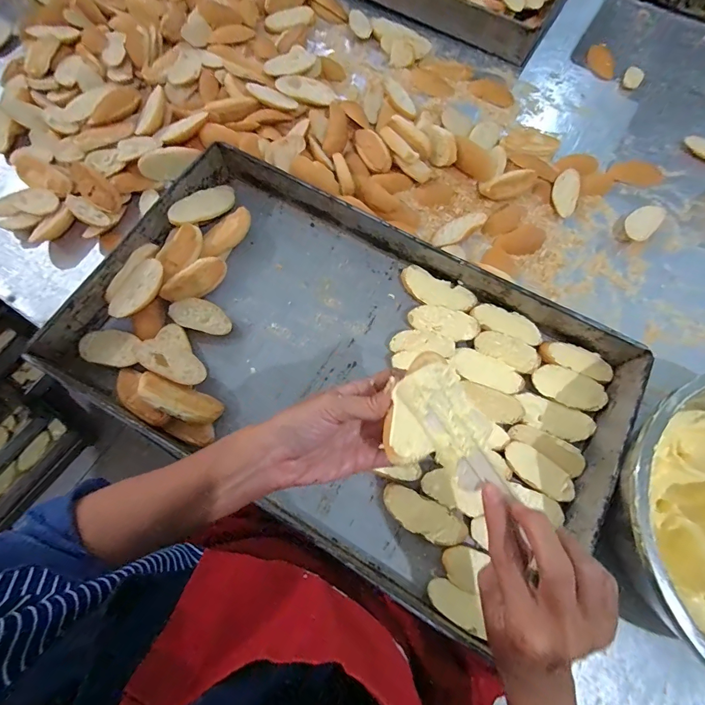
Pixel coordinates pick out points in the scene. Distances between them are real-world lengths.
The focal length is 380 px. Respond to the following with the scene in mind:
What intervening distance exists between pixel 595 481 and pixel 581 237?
0.35 m

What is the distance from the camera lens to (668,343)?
19.62 inches

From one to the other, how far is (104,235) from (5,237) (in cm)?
13.1

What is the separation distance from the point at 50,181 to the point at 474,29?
74.0 cm

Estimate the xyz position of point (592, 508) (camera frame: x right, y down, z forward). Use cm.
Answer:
(24.2, 15.7, 38.0)

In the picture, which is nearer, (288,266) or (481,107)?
(288,266)

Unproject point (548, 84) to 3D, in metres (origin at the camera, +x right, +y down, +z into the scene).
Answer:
(0.341, -0.468, 0.660)

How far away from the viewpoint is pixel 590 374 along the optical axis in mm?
469

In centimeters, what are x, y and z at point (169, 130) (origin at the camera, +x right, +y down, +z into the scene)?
(-26.6, -32.1, 54.8)

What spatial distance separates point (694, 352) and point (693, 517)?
215 mm

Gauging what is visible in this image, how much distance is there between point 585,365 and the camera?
1.543 feet

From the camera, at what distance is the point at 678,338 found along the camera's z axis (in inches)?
19.70

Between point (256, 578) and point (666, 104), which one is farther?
point (666, 104)

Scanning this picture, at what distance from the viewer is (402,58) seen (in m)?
0.65

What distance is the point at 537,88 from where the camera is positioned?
65.5cm

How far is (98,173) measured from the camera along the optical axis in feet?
1.75

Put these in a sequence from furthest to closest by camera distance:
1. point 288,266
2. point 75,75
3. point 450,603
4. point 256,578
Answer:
point 75,75
point 288,266
point 450,603
point 256,578

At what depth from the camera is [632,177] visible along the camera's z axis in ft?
1.94

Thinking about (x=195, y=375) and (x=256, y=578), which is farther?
(x=195, y=375)

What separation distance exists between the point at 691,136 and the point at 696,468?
1.746ft

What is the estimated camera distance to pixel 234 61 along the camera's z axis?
62.4cm

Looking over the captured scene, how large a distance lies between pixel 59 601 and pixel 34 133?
26.58 inches

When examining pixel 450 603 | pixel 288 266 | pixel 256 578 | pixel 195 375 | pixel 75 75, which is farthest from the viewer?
pixel 75 75
